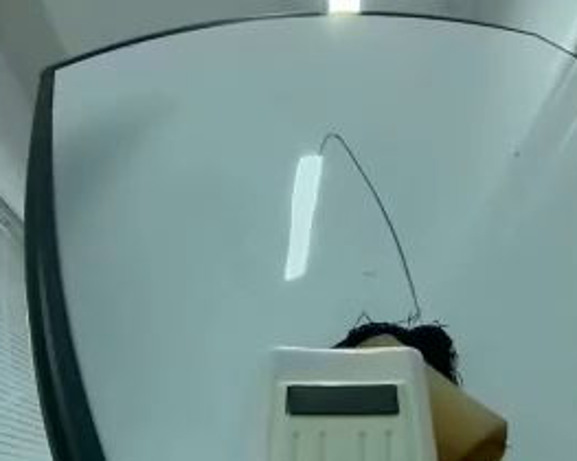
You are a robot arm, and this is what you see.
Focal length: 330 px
Of pixel (494, 174) and pixel (266, 411), the one nearer the lens is pixel (266, 411).
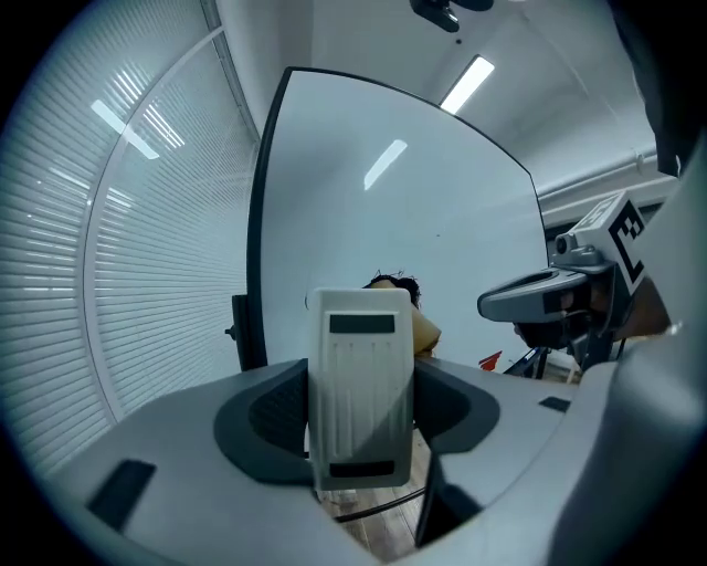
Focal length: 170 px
Of pixel (454, 327) and the eraser seen at (360, 387), the one nearer the lens is the eraser seen at (360, 387).
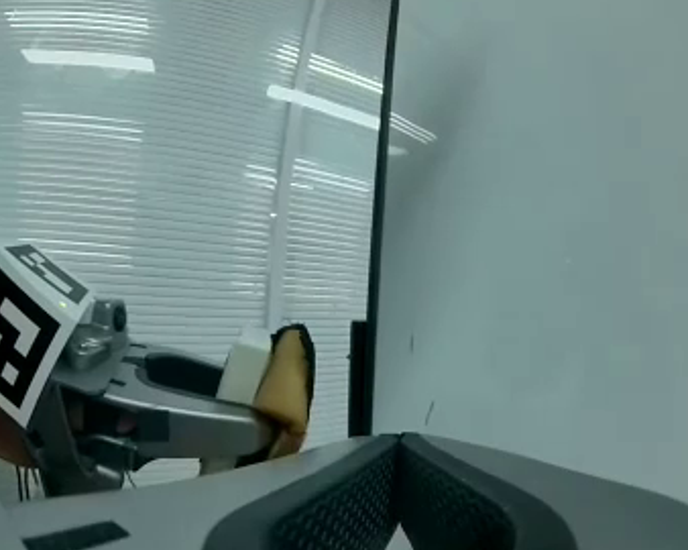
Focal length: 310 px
Of pixel (167, 66) and pixel (465, 233), the one nearer the lens is pixel (465, 233).
